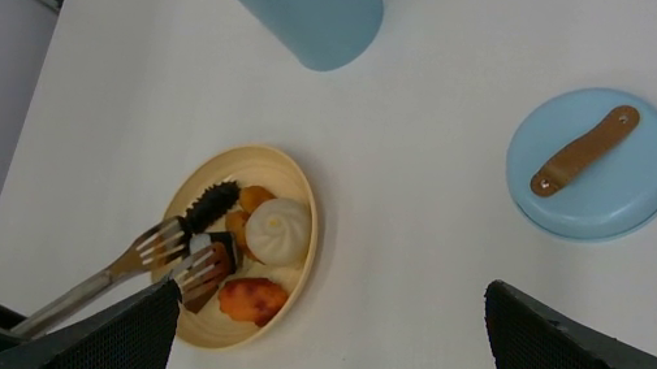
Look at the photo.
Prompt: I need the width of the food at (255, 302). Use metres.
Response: 0.037 metres

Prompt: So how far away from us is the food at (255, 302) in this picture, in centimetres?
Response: 44.0 centimetres

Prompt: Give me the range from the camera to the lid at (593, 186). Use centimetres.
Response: 33.3 centimetres

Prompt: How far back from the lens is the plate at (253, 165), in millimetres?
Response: 509 millimetres

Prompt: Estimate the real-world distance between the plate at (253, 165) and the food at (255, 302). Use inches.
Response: 5.6 inches

